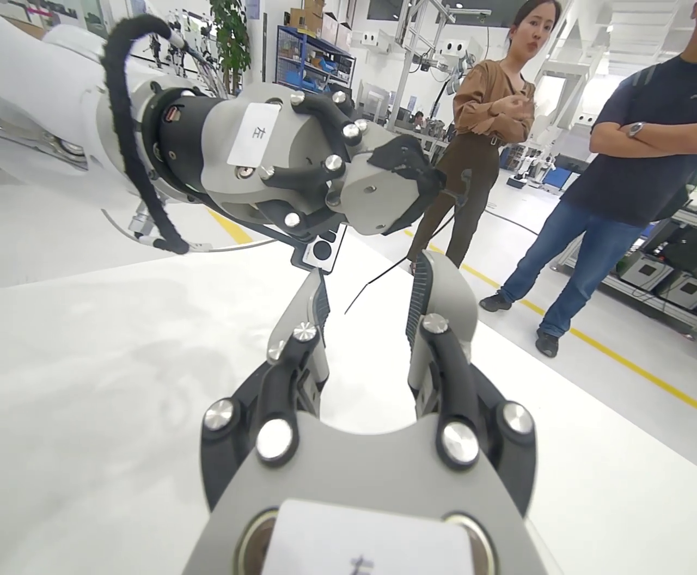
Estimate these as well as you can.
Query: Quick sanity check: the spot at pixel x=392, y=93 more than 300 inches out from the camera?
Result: no
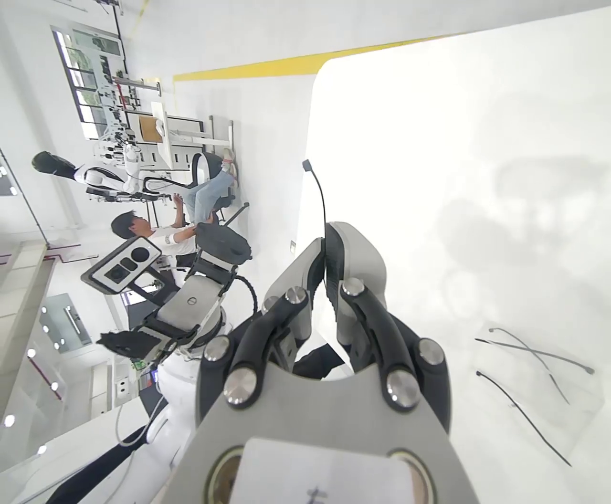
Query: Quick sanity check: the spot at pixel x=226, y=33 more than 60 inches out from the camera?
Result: yes
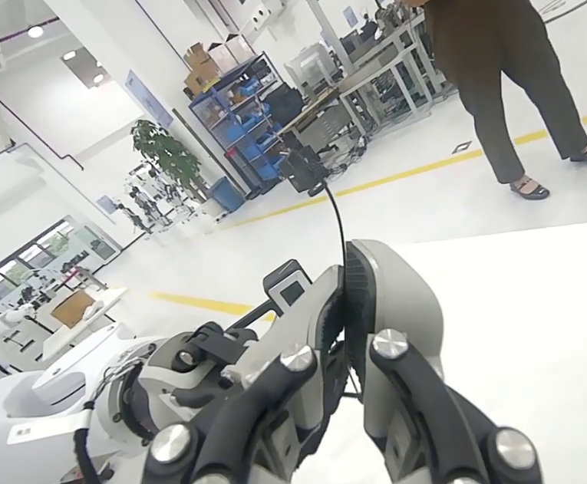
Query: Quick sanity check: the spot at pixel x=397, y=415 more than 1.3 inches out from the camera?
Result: yes
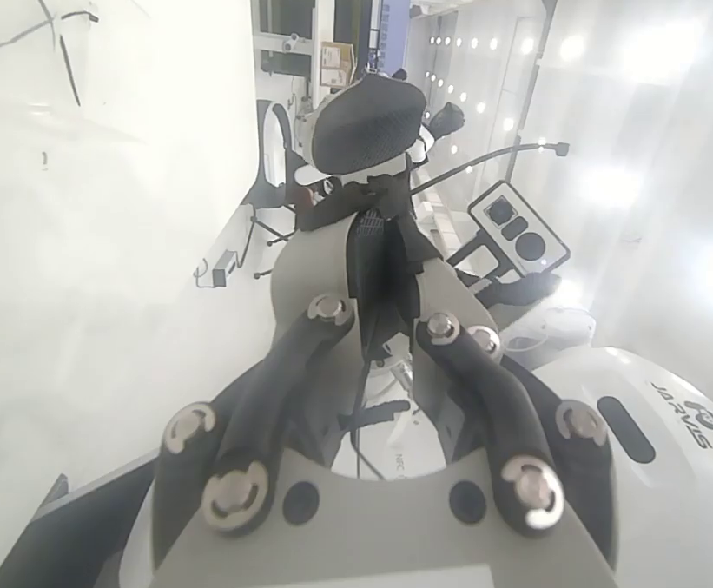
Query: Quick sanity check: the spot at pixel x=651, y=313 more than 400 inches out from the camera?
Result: no
